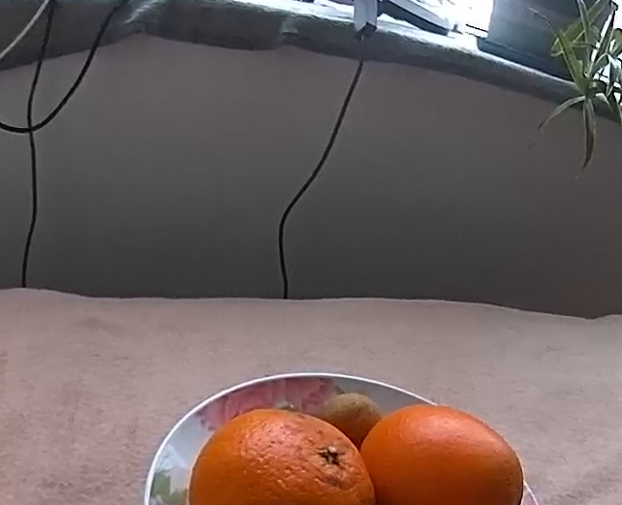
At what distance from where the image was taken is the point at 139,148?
0.483 metres

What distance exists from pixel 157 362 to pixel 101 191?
0.212m

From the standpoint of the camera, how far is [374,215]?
1.879 feet

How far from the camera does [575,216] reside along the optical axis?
2.122ft

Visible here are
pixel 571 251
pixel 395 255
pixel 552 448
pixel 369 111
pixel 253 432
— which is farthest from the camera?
pixel 571 251

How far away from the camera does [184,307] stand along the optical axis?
0.394m

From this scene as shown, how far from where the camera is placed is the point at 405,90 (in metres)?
0.528

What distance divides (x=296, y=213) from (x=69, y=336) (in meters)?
0.261

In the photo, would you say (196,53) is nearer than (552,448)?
No

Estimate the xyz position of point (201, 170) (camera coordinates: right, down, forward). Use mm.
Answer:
(-93, -73, 506)

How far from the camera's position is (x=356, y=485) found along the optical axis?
213 mm

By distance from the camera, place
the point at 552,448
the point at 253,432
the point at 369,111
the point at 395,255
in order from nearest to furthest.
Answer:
1. the point at 253,432
2. the point at 552,448
3. the point at 369,111
4. the point at 395,255

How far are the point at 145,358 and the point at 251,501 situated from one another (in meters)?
0.166

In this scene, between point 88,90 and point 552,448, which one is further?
point 88,90

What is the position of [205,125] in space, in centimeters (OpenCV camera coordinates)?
(-8.6, -11.0, 49.2)

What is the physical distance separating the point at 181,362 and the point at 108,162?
220mm

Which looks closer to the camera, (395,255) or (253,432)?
(253,432)

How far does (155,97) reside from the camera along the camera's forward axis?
18.52 inches

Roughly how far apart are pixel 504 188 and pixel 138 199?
36.2 centimetres

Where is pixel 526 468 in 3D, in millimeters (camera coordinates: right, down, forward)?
(128, 121, 316)

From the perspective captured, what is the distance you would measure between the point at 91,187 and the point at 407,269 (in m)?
0.321

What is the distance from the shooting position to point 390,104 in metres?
0.529

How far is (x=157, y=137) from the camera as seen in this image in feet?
1.588
